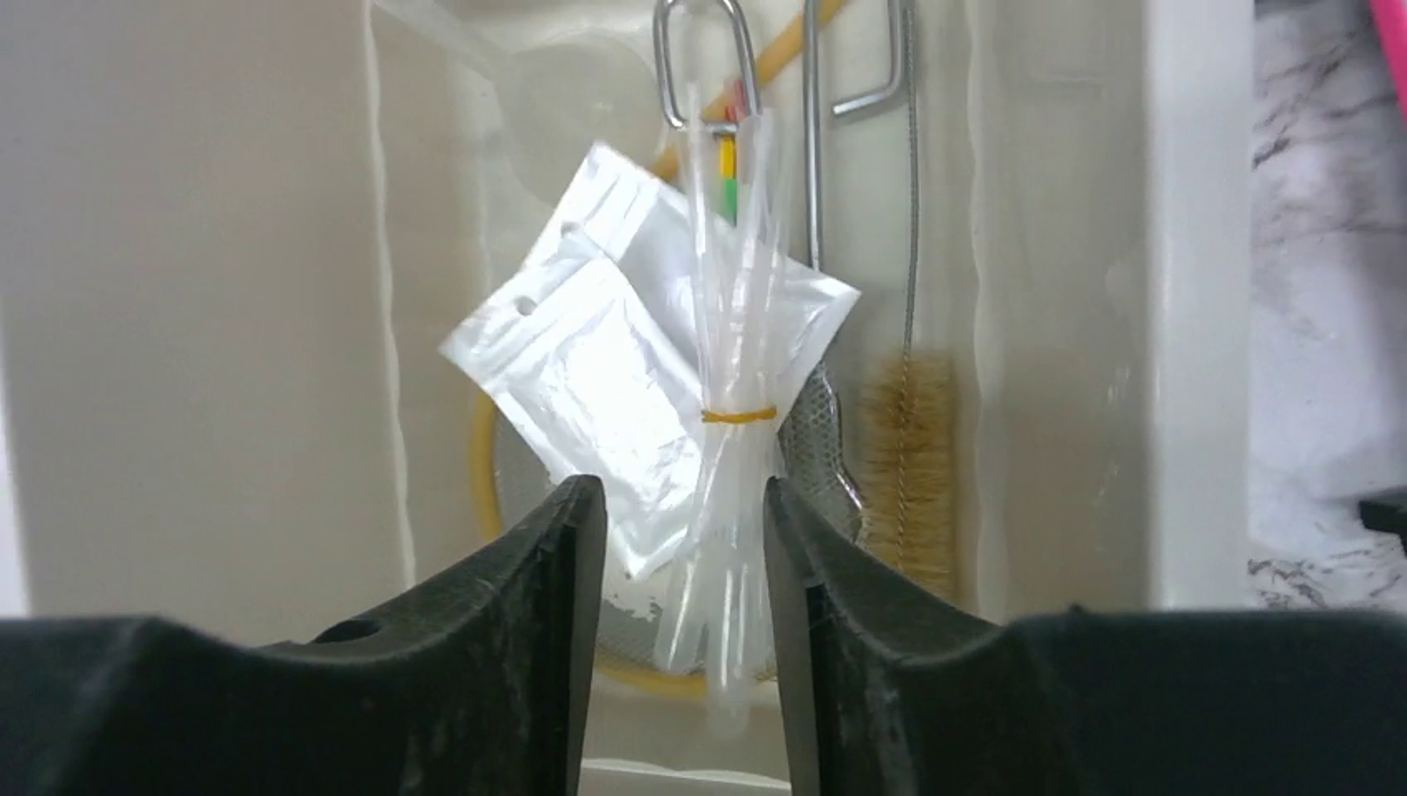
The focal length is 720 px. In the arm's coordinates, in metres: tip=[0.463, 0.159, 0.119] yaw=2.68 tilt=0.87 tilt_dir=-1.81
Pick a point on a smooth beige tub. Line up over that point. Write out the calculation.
Smooth beige tub: at (216, 249)
Spot straight below the gripper: (736, 465)
Error right in the picture ≈ -0.117 m
Error up in the picture ≈ 0.056 m
Picture right, in the arm's axes = (cos(yaw), sin(yaw)) = (cos(2.68), sin(2.68)) = (-0.895, 0.445)
Picture up, in the arm's axes = (-sin(yaw), cos(yaw)) = (-0.445, -0.895)
Move = error right · picture right + error up · picture up = -0.117 · (-0.895, 0.445) + 0.056 · (-0.445, -0.895) = (0.080, -0.102) m
Target = tip + move = (0.463, 0.159) + (0.080, -0.102) = (0.543, 0.057) m
Distance to move = √(0.080² + (-0.102)²) = 0.130 m
Lined up to begin with (within 0.02 m)? 0.130 ≥ 0.02, so no
